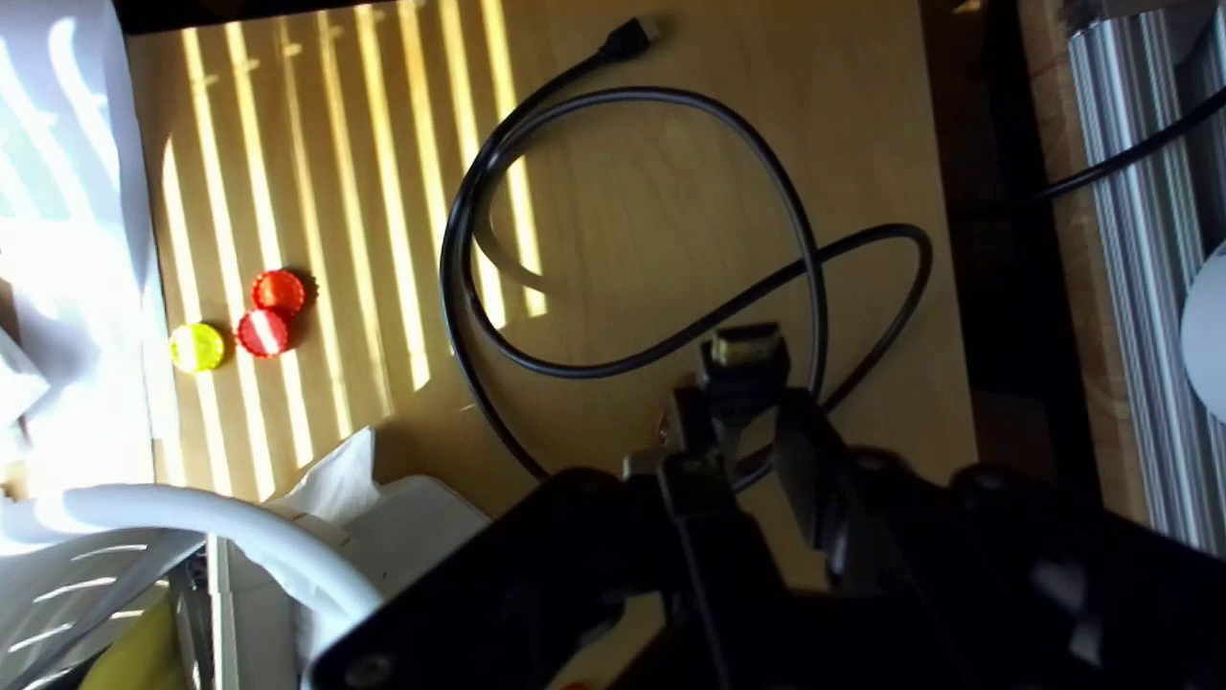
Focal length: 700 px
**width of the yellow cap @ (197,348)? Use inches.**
Maybe 1.3 inches.

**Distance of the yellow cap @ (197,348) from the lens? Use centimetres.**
It's about 44.1 centimetres away.

